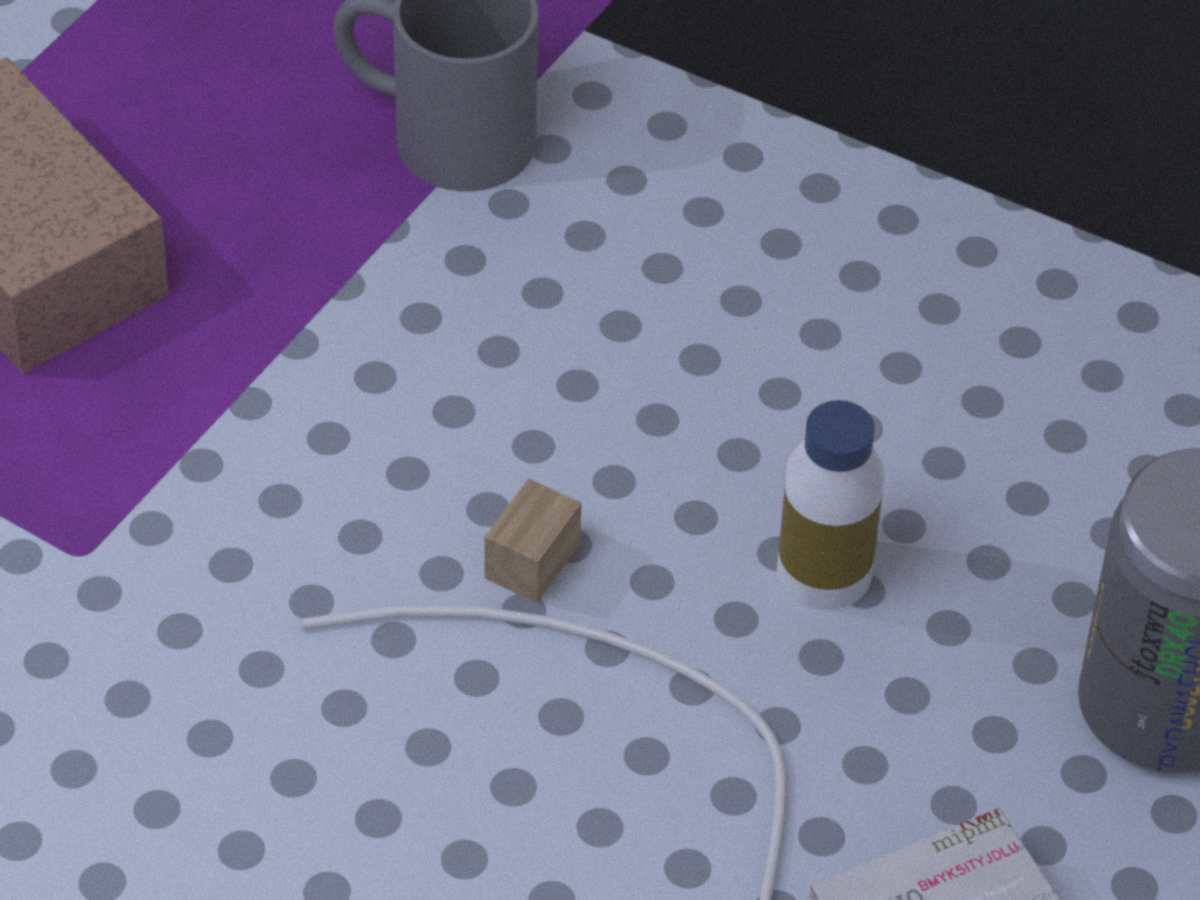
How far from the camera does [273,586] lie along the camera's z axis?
1.743m

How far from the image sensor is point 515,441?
1800 mm

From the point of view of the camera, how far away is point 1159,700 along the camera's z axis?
5.395 ft

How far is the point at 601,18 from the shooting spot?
245.7 centimetres

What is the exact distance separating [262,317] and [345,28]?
15.6 centimetres

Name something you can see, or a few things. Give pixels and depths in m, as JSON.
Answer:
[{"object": "bottle", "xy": [831, 508], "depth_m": 1.685}, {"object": "mug", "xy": [455, 85], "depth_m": 1.843}]

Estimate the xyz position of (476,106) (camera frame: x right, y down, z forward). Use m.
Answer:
(-0.060, -0.166, 1.855)

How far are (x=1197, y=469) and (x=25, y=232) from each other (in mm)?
563

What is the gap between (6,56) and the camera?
1.875m

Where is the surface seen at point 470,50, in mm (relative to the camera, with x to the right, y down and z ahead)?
(-65, -200, 1918)

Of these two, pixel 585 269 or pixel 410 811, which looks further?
pixel 585 269

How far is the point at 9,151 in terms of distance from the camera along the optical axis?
1.834 metres

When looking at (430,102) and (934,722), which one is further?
(430,102)

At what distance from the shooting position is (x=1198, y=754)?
167.3 cm

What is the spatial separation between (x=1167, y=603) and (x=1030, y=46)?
29.58 inches

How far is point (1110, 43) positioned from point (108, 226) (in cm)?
70.5

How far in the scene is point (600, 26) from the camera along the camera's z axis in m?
2.463
